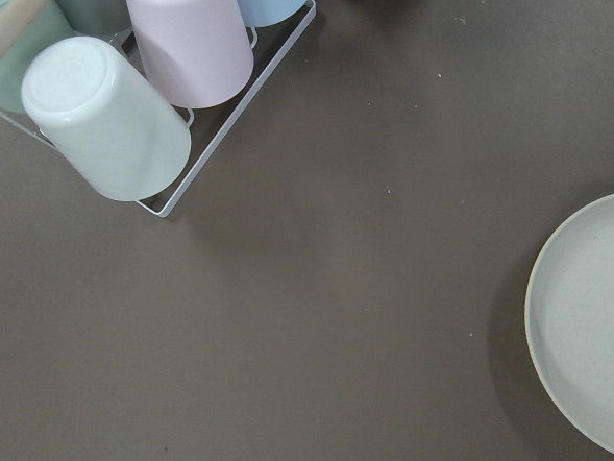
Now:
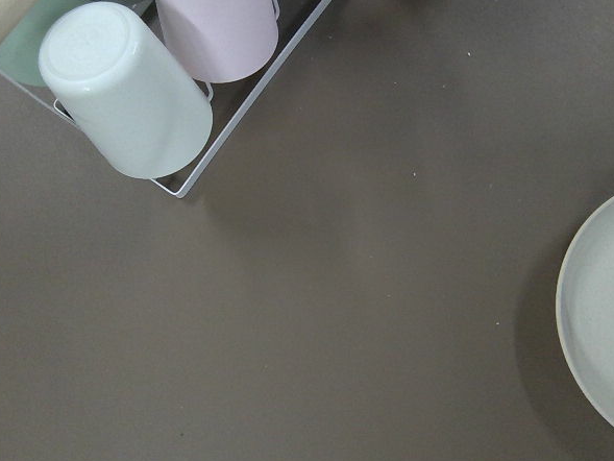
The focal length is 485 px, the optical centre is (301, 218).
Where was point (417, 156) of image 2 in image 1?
[391, 174]
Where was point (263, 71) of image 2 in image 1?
[241, 95]
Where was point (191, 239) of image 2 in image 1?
[173, 257]
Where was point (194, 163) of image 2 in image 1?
[176, 183]
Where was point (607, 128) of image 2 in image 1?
[572, 145]
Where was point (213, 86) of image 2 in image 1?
[193, 110]
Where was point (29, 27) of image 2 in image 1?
[13, 59]
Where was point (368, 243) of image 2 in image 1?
[345, 259]
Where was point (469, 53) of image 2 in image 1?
[440, 75]
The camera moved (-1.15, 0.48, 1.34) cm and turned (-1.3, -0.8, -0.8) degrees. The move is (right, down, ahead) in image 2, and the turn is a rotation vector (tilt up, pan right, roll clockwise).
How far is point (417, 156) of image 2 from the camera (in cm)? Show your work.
In image 1: (391, 174)
Lens distortion: small
Without the rotation = (391, 174) rotated by (1.3, 0.8, 0.8) degrees = (399, 164)
Shift in x = 399 - 417 = -18 px
Pixels from centre = 399 - 301 = 98 px
Depth = (focal length * move right - pixels from centre * move ahead) / shift = (485 * (-1.15) - 98 * 1.34) / (-18) = (-557.75 - 131.32) / (-18) = -689.07 / (-18) = 38.3 cm
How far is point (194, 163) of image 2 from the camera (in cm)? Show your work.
In image 1: (176, 183)
Lens distortion: small
Without the rotation = (176, 183) rotated by (1.3, 0.8, 0.8) degrees = (184, 170)
Shift in x = 184 - 194 = -10 px
Pixels from centre = 184 - 301 = -117 px
Depth = (focal length * move right - pixels from centre * move ahead) / shift = (485 * (-1.15) - (-117) * 1.34) / (-10) = (-557.75 - (-156.78)) / (-10) = -400.97 / (-10) = 40.1 cm
